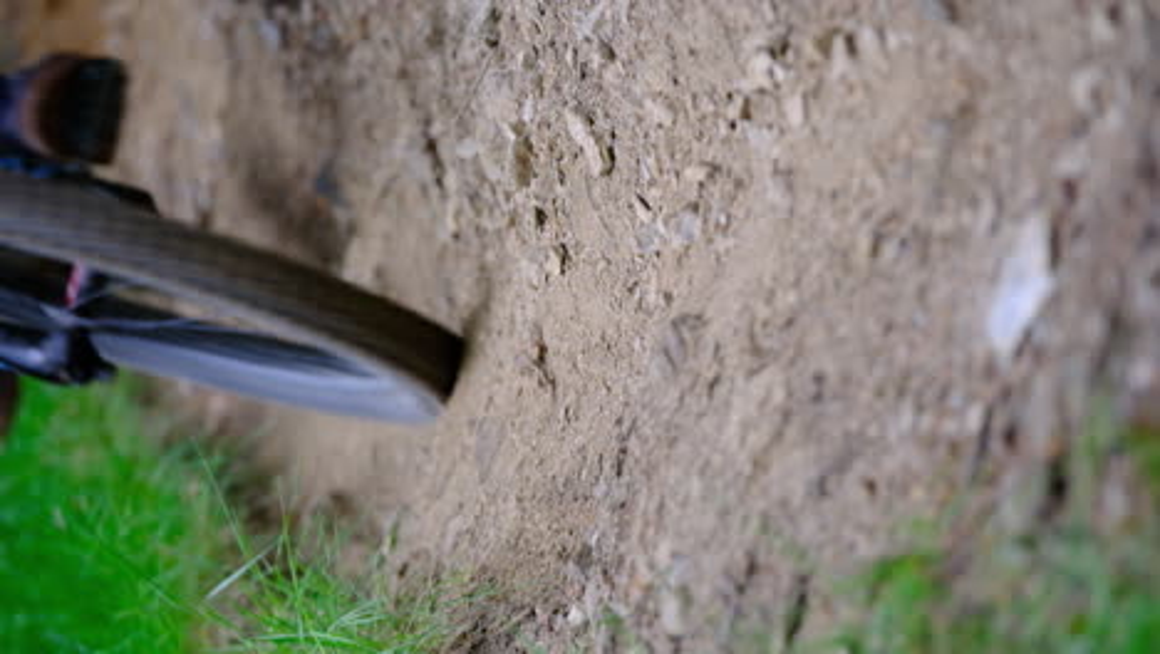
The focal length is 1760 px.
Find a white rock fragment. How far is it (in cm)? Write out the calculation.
Location: (1022, 288)
Endpoints: (1000, 357), (1044, 214)
Size in the image = √((1044 - 1000)² + (357 - 214)²) = 150 px
Real size ≈ 9.5 cm
Depth = focal length × real size / size in the image = 1760 × 9.5 / 150 = 111.5 cm
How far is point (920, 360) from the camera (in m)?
1.15
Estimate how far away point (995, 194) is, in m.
1.13
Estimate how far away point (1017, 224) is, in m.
1.12
